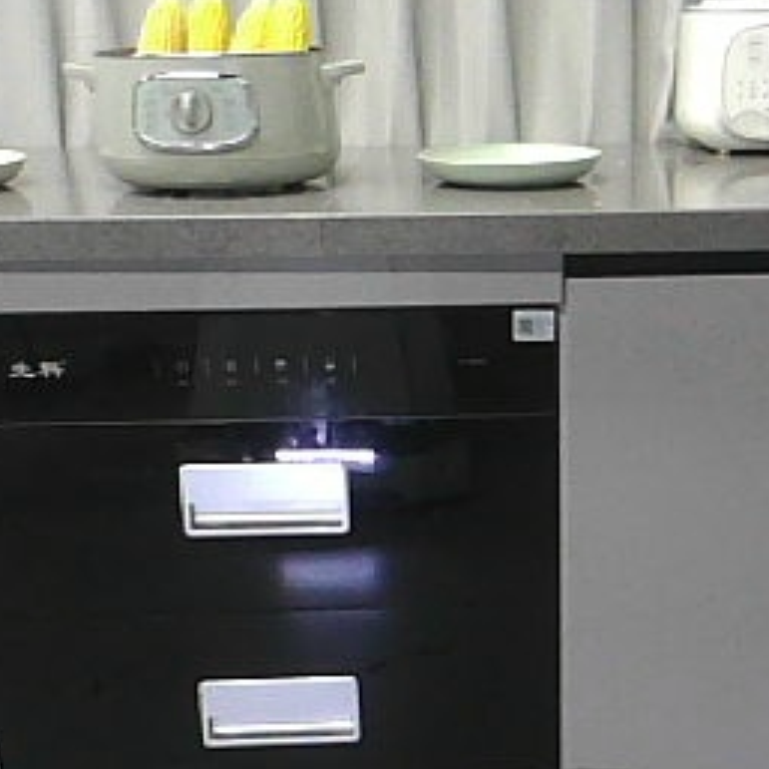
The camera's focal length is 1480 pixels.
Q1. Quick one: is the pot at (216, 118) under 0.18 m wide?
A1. Yes.

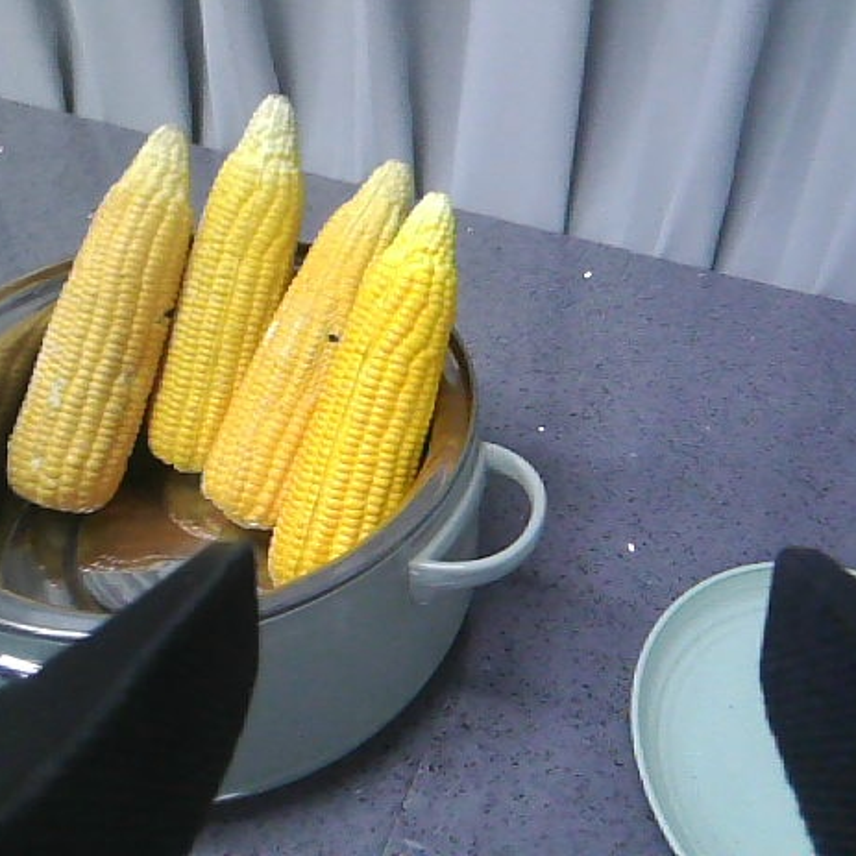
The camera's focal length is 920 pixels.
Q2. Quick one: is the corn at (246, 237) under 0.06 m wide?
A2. Yes.

